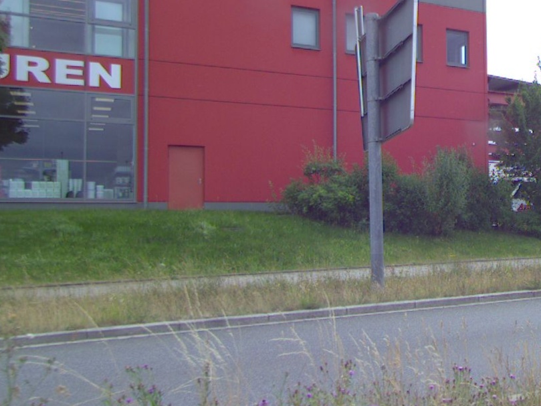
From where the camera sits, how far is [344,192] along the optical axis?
796 inches

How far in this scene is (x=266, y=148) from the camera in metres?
24.4

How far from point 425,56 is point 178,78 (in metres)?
9.80

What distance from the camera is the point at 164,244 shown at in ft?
56.2

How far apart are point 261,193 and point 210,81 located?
416 centimetres

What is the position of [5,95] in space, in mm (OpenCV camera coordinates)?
(-9029, -3662, 25672)

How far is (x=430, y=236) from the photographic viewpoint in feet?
64.0

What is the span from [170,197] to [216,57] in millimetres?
4949

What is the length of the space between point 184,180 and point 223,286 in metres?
12.4

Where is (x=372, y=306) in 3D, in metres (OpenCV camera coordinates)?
(1.39, 1.38, 9.02)

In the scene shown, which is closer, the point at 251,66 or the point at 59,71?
the point at 59,71

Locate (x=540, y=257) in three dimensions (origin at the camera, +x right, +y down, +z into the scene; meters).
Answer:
(4.99, 1.00, 11.58)

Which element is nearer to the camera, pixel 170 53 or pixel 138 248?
pixel 138 248

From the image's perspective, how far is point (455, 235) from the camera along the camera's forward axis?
64.2 ft

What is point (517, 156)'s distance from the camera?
825 inches

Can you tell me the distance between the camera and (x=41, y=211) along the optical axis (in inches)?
769

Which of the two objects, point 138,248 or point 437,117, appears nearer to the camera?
point 138,248

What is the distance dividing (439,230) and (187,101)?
9.65 m

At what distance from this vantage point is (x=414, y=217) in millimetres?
20629

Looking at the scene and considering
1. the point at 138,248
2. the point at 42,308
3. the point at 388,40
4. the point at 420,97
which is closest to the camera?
the point at 42,308

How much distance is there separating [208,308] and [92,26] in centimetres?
1716

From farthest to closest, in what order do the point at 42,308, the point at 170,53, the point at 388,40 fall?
the point at 170,53
the point at 388,40
the point at 42,308

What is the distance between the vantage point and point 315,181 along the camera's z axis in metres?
21.1
